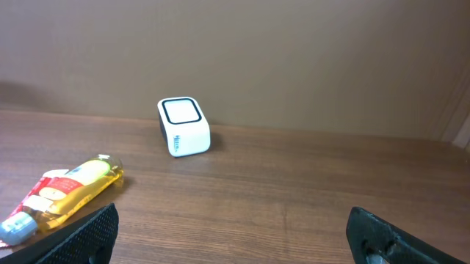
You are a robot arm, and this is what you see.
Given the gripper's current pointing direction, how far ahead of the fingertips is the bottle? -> 16.8 cm
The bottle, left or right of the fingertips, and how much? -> left 22.8 cm
